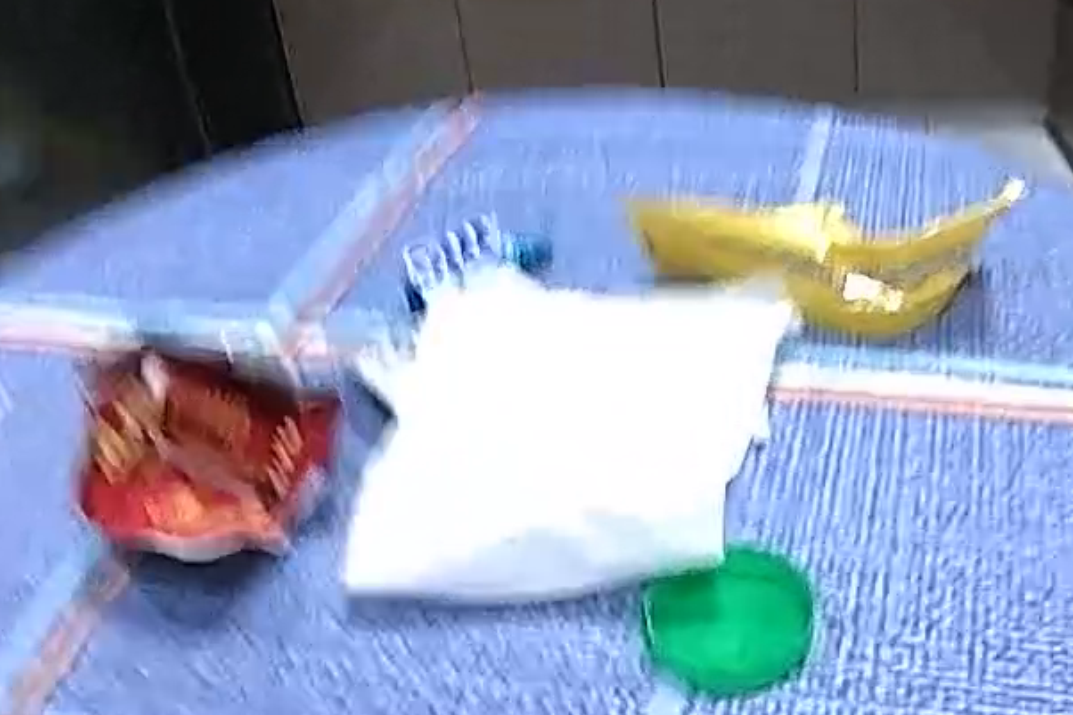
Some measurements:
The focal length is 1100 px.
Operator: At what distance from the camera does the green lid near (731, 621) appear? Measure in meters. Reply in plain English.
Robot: The camera is separated from the green lid near (731, 621) by 0.240 m.
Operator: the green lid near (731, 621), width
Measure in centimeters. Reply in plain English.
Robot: The physical width of the green lid near (731, 621) comes out to 4.0 cm.
